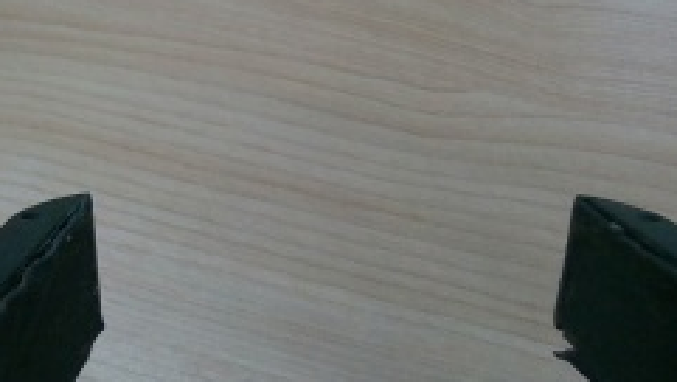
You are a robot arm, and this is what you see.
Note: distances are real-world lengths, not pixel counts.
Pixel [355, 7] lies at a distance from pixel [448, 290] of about 10.7 centimetres.
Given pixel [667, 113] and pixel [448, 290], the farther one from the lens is pixel [667, 113].
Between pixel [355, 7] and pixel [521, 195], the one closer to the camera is pixel [521, 195].
